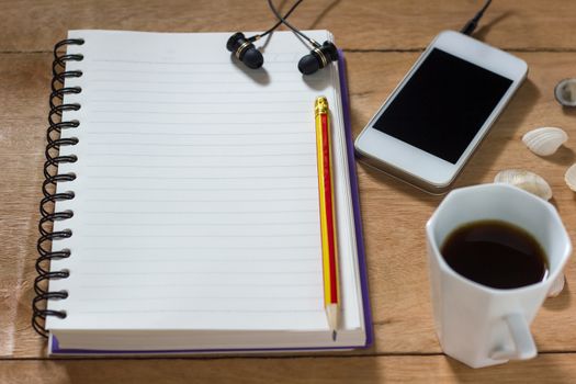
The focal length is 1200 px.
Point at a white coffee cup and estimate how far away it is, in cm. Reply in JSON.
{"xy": [481, 305], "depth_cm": 63.3}
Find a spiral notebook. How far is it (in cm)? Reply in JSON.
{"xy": [191, 199], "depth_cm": 74.9}
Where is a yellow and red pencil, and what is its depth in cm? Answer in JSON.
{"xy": [327, 211], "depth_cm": 73.3}
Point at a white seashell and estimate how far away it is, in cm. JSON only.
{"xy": [526, 181], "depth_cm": 76.3}
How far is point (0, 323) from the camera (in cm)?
73.2
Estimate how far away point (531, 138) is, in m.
0.784
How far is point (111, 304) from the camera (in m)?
0.712
